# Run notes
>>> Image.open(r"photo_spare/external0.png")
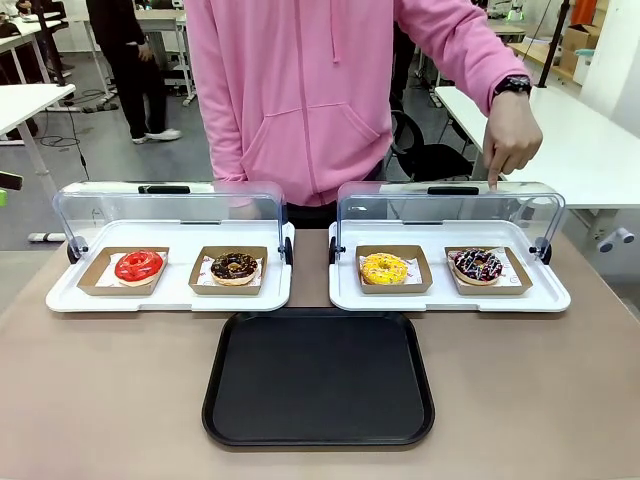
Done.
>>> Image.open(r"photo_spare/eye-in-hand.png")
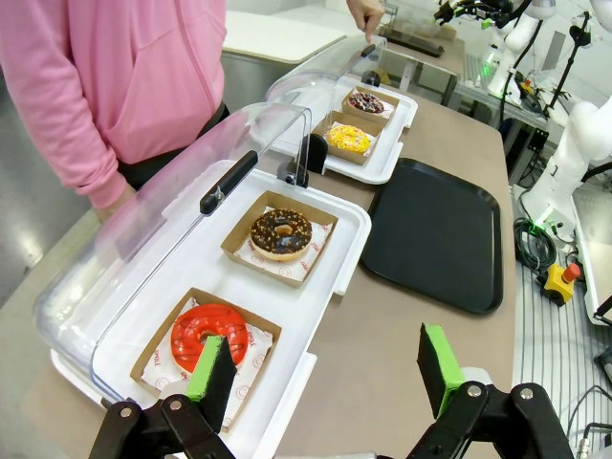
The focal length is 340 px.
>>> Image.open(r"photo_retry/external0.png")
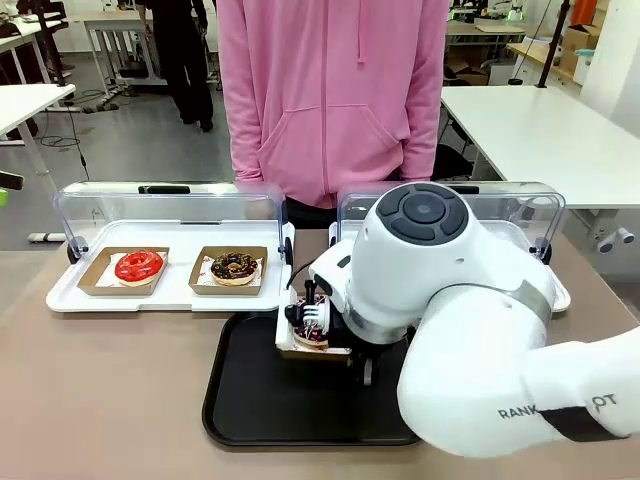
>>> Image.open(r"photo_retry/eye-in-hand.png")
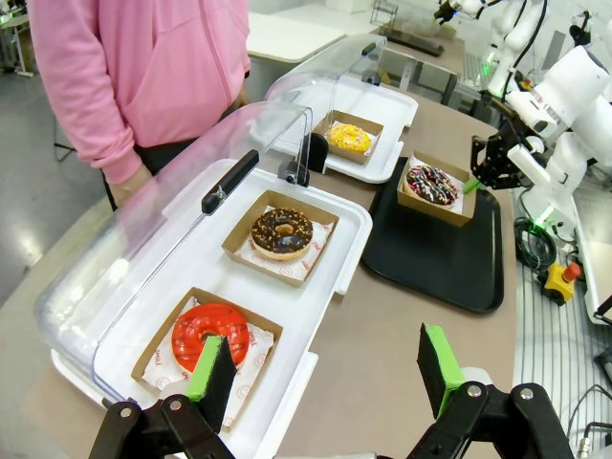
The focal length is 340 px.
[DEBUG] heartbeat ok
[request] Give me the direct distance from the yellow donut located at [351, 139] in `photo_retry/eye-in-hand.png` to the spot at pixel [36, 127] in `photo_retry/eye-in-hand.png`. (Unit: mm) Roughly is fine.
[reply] ~2609 millimetres
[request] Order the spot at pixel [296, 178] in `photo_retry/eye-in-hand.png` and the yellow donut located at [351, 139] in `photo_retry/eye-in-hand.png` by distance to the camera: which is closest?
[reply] the spot at pixel [296, 178] in `photo_retry/eye-in-hand.png`
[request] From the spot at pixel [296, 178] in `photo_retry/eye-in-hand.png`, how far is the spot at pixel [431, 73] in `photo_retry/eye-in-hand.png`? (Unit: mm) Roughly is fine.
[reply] ~2313 millimetres
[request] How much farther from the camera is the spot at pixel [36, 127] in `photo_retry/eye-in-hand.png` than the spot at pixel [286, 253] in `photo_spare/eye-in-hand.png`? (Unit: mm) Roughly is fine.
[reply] 1446 millimetres
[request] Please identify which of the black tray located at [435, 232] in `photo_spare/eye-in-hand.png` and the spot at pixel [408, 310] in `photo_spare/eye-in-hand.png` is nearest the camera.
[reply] the spot at pixel [408, 310] in `photo_spare/eye-in-hand.png`
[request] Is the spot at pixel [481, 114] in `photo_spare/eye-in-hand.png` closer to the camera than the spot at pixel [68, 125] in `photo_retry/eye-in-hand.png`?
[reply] no
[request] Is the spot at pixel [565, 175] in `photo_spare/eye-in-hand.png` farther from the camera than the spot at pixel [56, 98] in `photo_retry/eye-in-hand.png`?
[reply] yes
